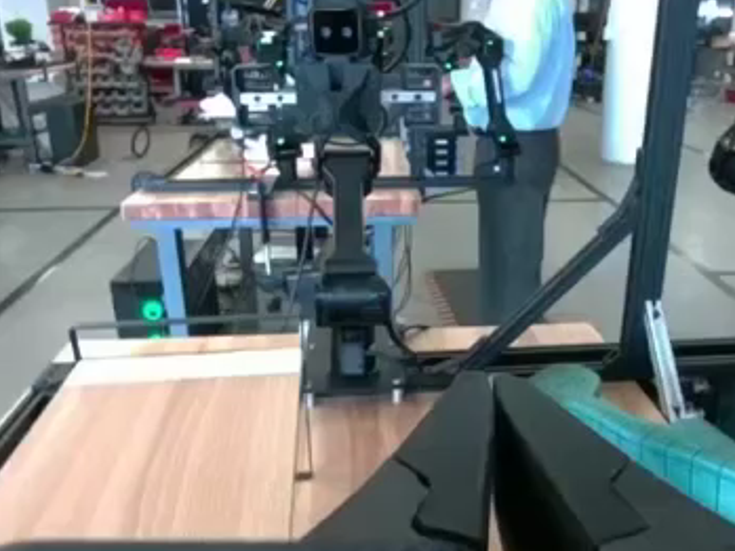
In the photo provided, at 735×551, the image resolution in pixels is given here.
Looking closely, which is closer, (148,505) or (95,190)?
(148,505)

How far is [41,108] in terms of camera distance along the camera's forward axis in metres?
5.104

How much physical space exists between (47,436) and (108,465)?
6.9 cm

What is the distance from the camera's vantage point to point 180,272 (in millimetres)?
2004

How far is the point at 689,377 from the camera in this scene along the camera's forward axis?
0.837 meters

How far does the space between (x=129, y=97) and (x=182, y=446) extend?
5.025 m

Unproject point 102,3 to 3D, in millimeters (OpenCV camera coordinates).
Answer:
(-1813, -1881, 4935)

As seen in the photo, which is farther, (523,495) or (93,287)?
(93,287)

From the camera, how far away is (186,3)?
4.865 m

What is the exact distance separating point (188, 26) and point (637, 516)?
532.7 centimetres

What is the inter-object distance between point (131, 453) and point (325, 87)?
34.8 centimetres

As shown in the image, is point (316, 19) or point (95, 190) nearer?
point (316, 19)

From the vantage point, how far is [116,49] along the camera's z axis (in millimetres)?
4951

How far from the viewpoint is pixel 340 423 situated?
780 mm

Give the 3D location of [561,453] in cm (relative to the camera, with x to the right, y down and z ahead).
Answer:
(2.2, 2.0, 7.4)

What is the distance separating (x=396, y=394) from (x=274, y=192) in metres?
1.117

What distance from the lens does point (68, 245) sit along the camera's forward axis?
4.055 m

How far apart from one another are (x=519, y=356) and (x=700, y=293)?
272.7 centimetres

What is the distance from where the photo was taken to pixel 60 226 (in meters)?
4.404

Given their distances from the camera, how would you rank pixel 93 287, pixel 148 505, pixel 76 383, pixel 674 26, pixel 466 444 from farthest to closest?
pixel 93 287, pixel 674 26, pixel 76 383, pixel 148 505, pixel 466 444

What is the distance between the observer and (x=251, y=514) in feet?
1.355

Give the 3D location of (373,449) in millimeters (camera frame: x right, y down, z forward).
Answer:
(8, 186, 731)

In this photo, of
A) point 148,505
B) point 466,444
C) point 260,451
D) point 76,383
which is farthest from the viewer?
point 76,383
